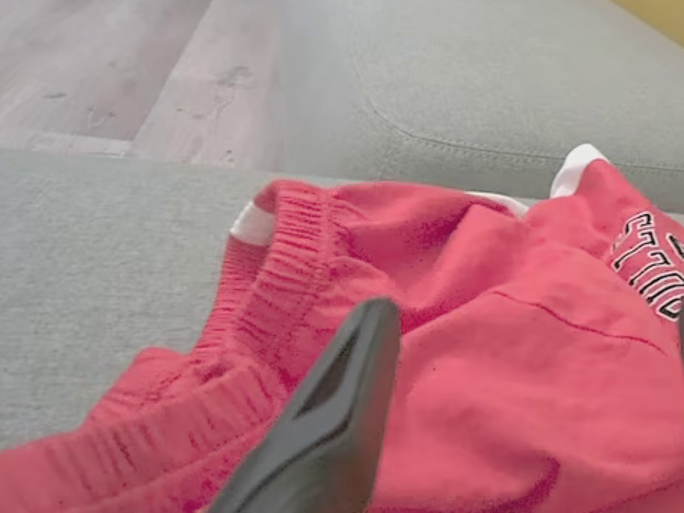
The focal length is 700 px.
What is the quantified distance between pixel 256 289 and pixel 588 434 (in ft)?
0.327

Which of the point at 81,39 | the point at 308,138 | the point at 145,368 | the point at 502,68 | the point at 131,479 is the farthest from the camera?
the point at 81,39

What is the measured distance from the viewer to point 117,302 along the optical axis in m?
0.261

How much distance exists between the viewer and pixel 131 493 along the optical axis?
148mm

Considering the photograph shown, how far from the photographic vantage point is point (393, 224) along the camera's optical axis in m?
0.245

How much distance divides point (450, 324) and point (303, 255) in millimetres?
50

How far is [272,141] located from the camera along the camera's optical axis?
1.291m

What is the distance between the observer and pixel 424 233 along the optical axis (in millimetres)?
256

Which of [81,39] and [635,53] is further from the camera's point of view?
[81,39]

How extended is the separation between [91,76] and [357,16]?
794 mm

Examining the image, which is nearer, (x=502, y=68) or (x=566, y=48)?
(x=502, y=68)

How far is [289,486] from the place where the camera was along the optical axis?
7.7 centimetres

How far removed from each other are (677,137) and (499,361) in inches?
20.24

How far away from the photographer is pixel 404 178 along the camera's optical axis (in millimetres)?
569

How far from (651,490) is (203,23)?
180.0 cm

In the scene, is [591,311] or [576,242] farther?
[576,242]

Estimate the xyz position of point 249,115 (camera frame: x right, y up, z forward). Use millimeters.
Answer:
(-161, 259, 1384)

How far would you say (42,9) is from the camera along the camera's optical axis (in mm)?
1710

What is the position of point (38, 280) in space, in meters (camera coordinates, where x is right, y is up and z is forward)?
(-0.099, -0.008, 0.268)

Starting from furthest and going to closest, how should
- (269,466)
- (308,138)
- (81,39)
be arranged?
(81,39), (308,138), (269,466)

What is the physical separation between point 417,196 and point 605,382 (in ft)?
0.345

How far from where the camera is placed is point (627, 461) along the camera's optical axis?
0.163 metres

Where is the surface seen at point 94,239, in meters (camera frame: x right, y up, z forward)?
(-0.090, 0.006, 0.297)
